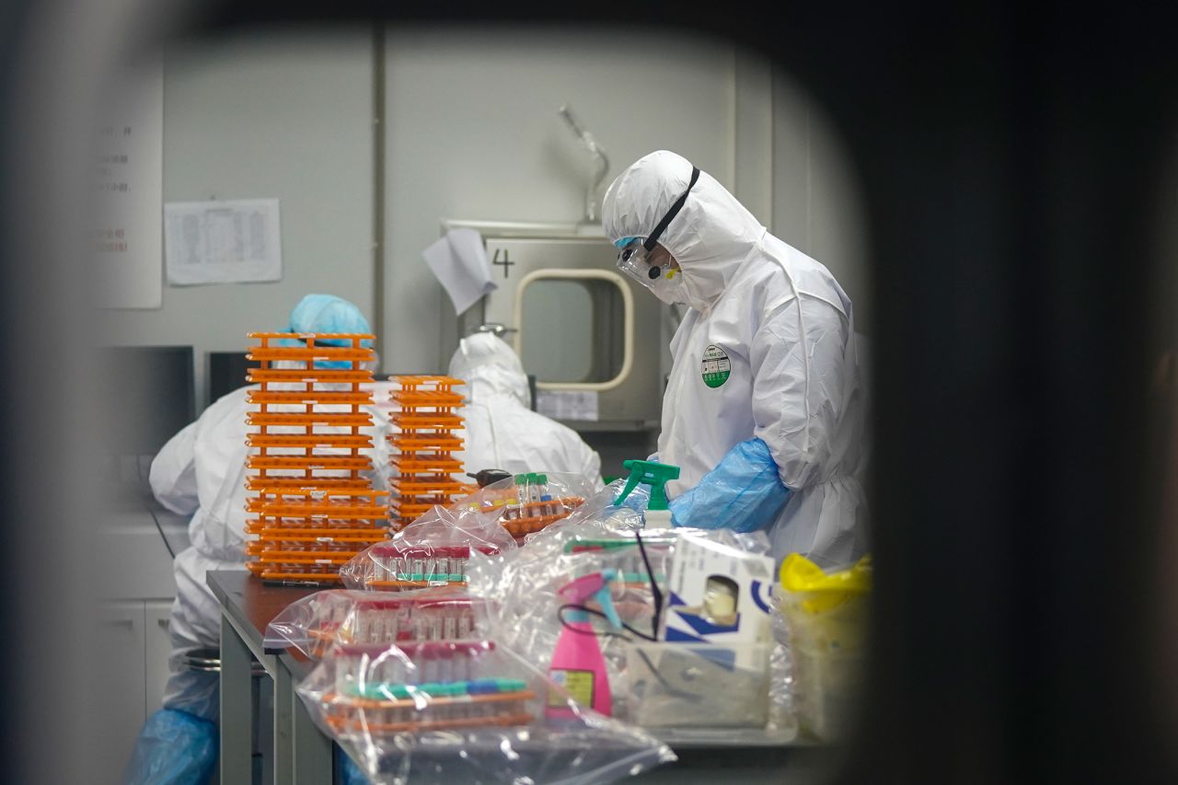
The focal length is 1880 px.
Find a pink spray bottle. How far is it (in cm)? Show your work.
Position in the image: (582, 649)
Opposite edges: (574, 717), (592, 573)
Size in pixels = sqrt((592 - 574)**2 + (717 - 573)**2) = 145 px
Physical size ~ 19.4 cm
Depth = focal length * physical size / size in pixels = 1880 * 19.4 / 145 = 251.5 cm
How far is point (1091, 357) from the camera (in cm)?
205.5
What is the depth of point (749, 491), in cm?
382.8
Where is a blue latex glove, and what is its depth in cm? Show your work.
Position in the image: (734, 493)
Opposite edges: (673, 524), (777, 470)
Size in pixels = sqrt((777 - 673)**2 + (524 - 470)**2) = 117 px
Physical size ~ 23.8 cm
Depth = focal length * physical size / size in pixels = 1880 * 23.8 / 117 = 382.4 cm
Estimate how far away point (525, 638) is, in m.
2.646
